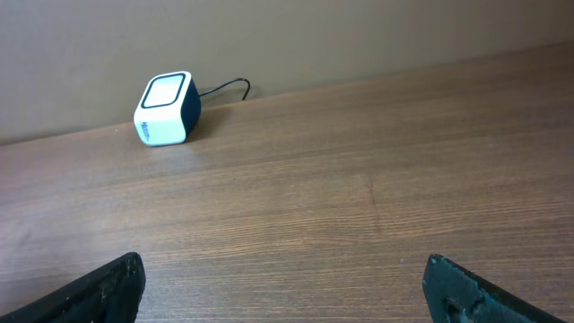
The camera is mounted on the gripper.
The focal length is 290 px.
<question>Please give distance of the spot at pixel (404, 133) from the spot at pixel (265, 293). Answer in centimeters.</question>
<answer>27.8 cm</answer>
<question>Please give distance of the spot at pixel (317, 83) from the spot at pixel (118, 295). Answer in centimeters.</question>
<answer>56.0 cm</answer>
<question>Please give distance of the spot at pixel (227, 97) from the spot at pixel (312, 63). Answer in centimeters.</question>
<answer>19.0 cm</answer>
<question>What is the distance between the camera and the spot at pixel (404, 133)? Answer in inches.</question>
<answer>15.6 in</answer>
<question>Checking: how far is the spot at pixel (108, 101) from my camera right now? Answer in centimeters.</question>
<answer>62.8 cm</answer>
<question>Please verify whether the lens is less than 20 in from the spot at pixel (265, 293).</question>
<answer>yes</answer>
